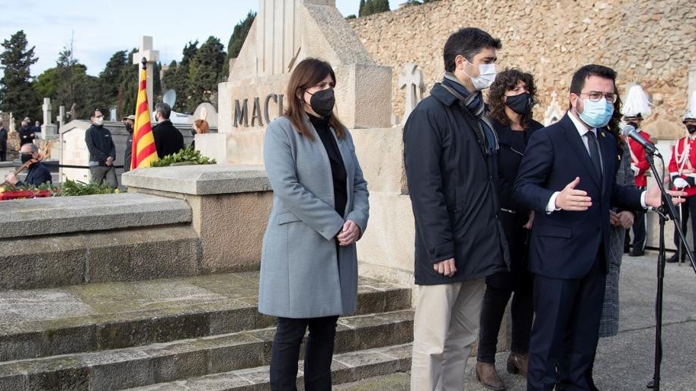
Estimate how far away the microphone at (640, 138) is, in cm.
348.8
